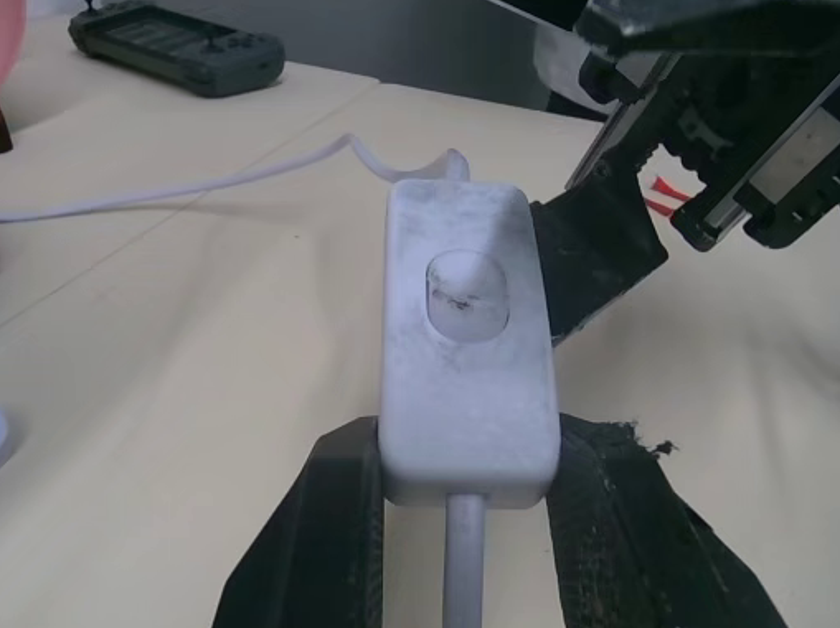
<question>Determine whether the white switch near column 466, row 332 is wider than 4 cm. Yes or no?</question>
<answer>No.</answer>
